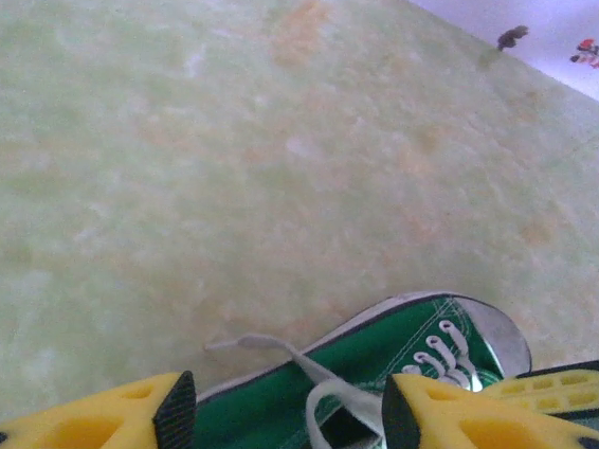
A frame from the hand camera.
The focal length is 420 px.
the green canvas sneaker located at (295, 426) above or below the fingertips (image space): below
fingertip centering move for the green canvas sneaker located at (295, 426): 0 cm right, then 9 cm down
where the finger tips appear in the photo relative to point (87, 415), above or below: above
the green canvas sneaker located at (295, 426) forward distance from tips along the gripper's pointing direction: 5 cm
